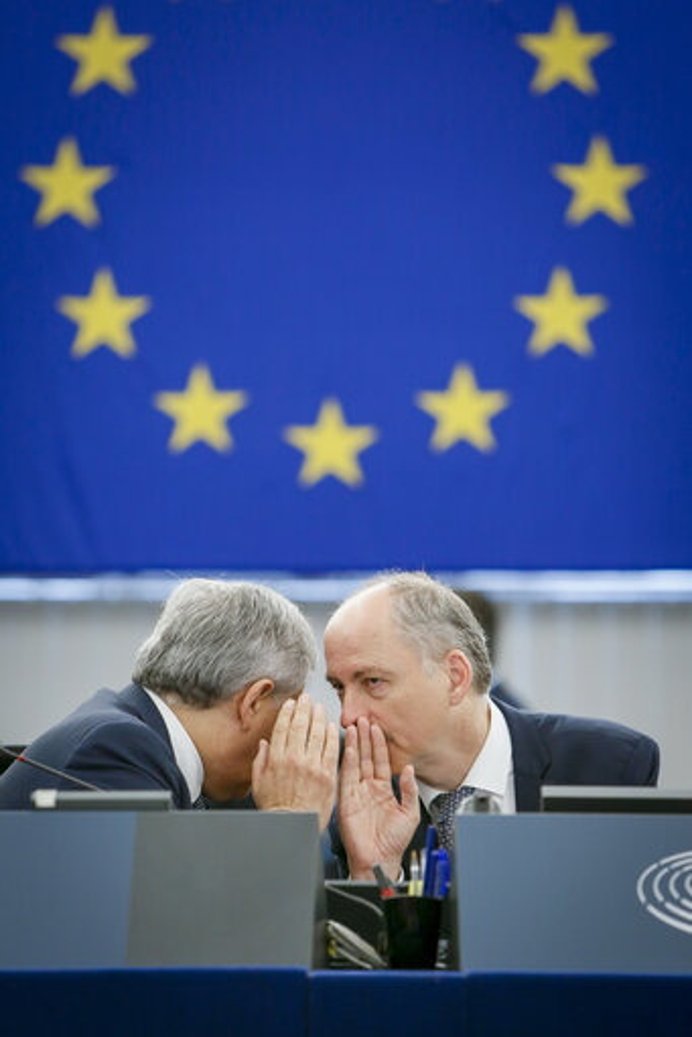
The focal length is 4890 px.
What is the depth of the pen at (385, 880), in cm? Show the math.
Edge pixels: (377, 864), (390, 898)
Actual size across the view ≈ 3.6 cm
Size in the image = √((390 - 377)² + (898 - 864)²) = 36 px
Distance = focal length · actual size / size in the image = 4890 · 3.6 / 36 = 489.0 cm
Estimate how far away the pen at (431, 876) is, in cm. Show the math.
Edge pixels: (432, 851), (428, 897)
Actual size across the view ≈ 4.5 cm
Size in the image = √((432 - 428)² + (897 - 851)²) = 46 px
Distance = focal length · actual size / size in the image = 4890 · 4.5 / 46 = 478.4 cm
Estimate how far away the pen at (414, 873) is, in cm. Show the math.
Edge pixels: (415, 850), (415, 896)
Actual size across the view ≈ 4.6 cm
Size in the image = 896 - 850 = 46 px
Distance = focal length · actual size / size in the image = 4890 · 4.6 / 46 = 489.0 cm
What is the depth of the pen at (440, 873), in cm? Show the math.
Edge pixels: (444, 848), (440, 899)
Actual size across the view ≈ 5.0 cm
Size in the image = √((444 - 440)² + (899 - 848)²) = 51 px
Distance = focal length · actual size / size in the image = 4890 · 5.0 / 51 = 479.4 cm
